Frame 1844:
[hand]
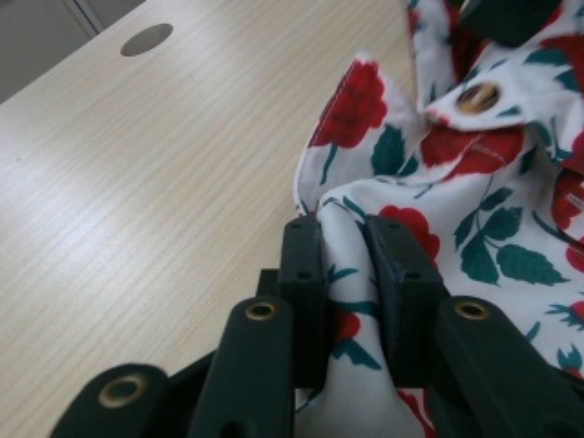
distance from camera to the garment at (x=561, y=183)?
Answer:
The estimated depth of the garment at (x=561, y=183) from the camera is 12.4 cm.
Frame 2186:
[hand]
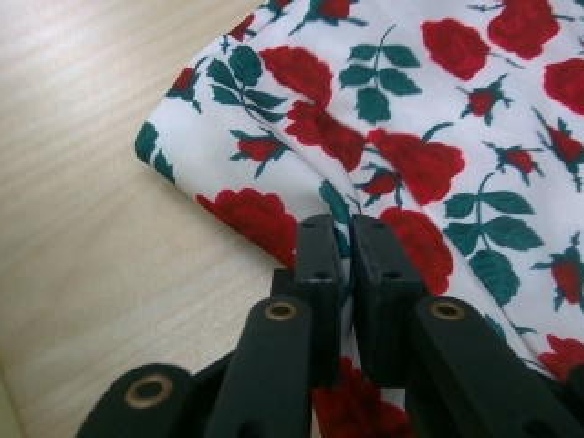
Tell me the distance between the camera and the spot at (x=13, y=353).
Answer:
Relative to the camera, the spot at (x=13, y=353) sits at a depth of 11.5 cm.
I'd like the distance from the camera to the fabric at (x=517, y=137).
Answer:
Along the camera's viewing axis, the fabric at (x=517, y=137) is 13.5 cm out.
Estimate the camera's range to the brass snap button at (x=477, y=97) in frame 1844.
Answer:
The distance between the lens and the brass snap button at (x=477, y=97) in frame 1844 is 11.6 cm.
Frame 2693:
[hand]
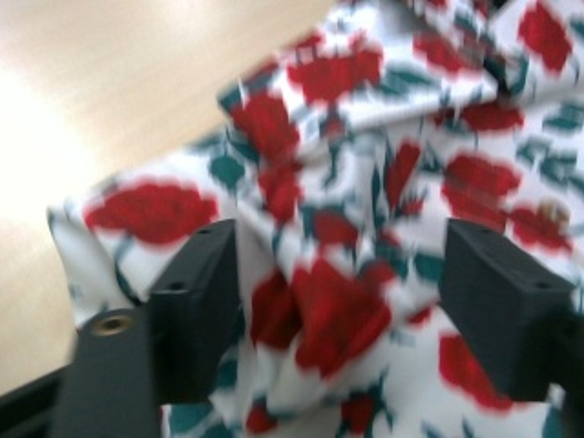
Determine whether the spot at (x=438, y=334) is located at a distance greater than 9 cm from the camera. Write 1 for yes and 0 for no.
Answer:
1
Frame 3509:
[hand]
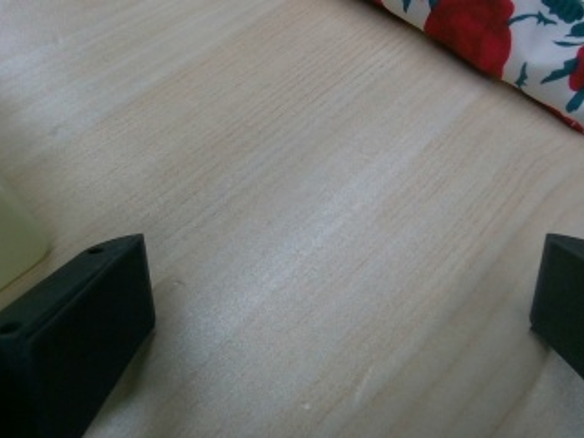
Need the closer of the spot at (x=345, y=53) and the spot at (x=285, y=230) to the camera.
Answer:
Of the spot at (x=285, y=230) and the spot at (x=345, y=53), the one nearer the lens is the spot at (x=285, y=230).
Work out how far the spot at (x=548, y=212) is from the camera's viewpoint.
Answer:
The spot at (x=548, y=212) has a depth from the camera of 10.8 cm.
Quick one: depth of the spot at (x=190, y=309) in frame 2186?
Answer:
The distance between the camera and the spot at (x=190, y=309) in frame 2186 comes out to 11.9 cm.
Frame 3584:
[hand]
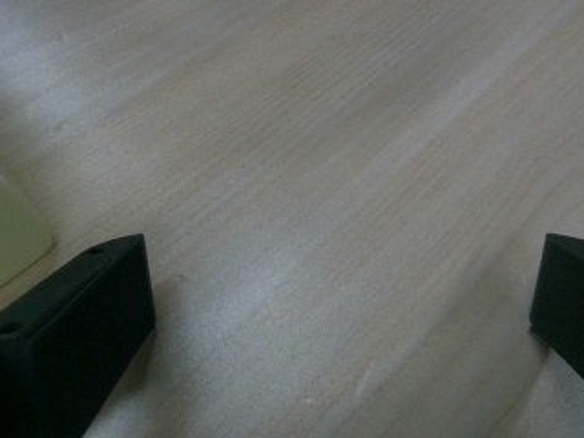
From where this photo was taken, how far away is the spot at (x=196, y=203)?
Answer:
In camera coordinates, the spot at (x=196, y=203) has a depth of 11.3 cm.
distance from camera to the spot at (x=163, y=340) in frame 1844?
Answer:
Looking through the camera, the spot at (x=163, y=340) in frame 1844 is about 15.2 cm away.
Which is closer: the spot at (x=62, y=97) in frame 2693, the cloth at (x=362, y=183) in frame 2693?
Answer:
In the depth comparison of the spot at (x=62, y=97) in frame 2693 and the cloth at (x=362, y=183) in frame 2693, the closer one is the cloth at (x=362, y=183) in frame 2693.
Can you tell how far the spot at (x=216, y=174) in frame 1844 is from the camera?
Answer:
The distance from the camera to the spot at (x=216, y=174) in frame 1844 is 20.2 cm.
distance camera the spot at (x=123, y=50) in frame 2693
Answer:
In camera coordinates, the spot at (x=123, y=50) in frame 2693 has a depth of 24.9 cm.
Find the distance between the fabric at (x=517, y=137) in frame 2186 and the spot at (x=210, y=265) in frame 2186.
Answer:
Measured point to point, the fabric at (x=517, y=137) in frame 2186 and the spot at (x=210, y=265) in frame 2186 are 11.3 cm apart.
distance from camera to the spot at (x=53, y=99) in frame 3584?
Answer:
The distance between the camera and the spot at (x=53, y=99) in frame 3584 comes out to 13.2 cm.
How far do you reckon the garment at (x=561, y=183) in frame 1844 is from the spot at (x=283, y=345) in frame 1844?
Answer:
Going straight from the garment at (x=561, y=183) in frame 1844 to the spot at (x=283, y=345) in frame 1844 covers 11.3 cm.
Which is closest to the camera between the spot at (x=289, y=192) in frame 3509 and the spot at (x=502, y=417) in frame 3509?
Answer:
Between the spot at (x=289, y=192) in frame 3509 and the spot at (x=502, y=417) in frame 3509, the one closer to the camera is the spot at (x=502, y=417) in frame 3509.
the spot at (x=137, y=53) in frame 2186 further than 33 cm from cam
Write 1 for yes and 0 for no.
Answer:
0
